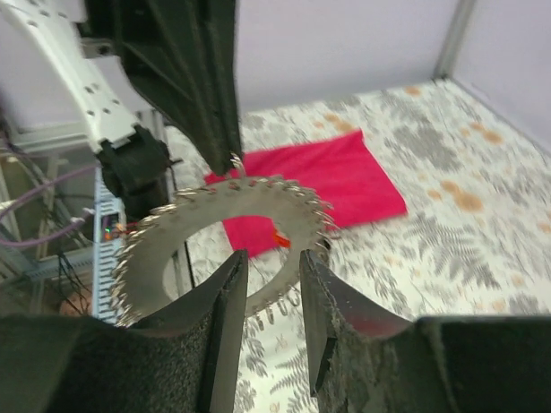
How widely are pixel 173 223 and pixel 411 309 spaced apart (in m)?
0.383

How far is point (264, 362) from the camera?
41.1cm

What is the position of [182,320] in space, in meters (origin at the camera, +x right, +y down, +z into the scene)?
(-0.020, 0.025, 0.076)

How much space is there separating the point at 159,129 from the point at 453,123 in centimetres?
61.9

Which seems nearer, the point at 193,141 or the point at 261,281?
the point at 193,141

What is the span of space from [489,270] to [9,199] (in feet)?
2.528

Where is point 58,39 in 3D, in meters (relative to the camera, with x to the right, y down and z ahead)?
(-0.252, -0.194, 0.407)

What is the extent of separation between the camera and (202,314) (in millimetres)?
80

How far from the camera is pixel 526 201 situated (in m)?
0.594

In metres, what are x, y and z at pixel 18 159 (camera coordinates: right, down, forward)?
(-0.487, -0.088, 0.659)

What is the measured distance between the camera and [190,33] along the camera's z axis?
0.484 ft

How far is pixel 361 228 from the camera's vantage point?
550mm

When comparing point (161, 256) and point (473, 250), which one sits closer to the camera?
point (161, 256)

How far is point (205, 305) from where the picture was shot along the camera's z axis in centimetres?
8.6

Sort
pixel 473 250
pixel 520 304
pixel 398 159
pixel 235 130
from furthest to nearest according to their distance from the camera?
pixel 398 159, pixel 473 250, pixel 520 304, pixel 235 130

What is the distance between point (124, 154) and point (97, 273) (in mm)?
176

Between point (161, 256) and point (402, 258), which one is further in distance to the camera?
point (402, 258)

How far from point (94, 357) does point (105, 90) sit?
1.562ft

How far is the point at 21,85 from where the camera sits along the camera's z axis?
2.149 ft

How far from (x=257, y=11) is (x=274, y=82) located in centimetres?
16.1

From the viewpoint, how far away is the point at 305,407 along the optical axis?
0.378 meters

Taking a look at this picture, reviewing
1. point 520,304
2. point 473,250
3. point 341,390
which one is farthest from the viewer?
point 473,250

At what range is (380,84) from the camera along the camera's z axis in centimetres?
90.6
